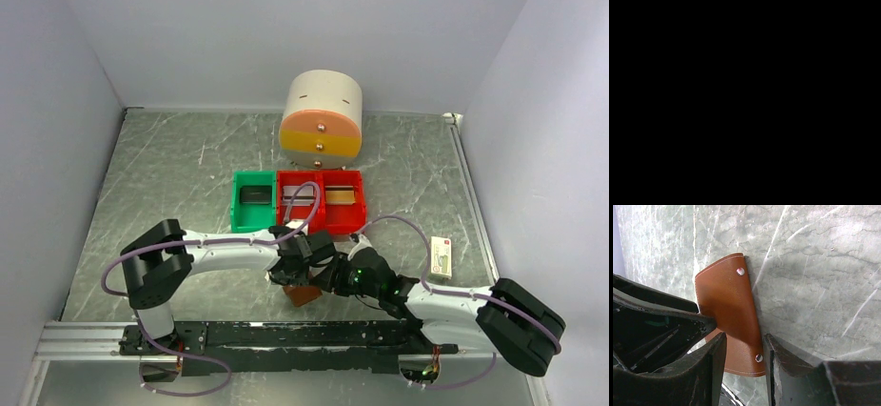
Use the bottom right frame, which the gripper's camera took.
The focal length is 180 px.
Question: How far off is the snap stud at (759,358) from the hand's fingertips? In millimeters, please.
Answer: 23

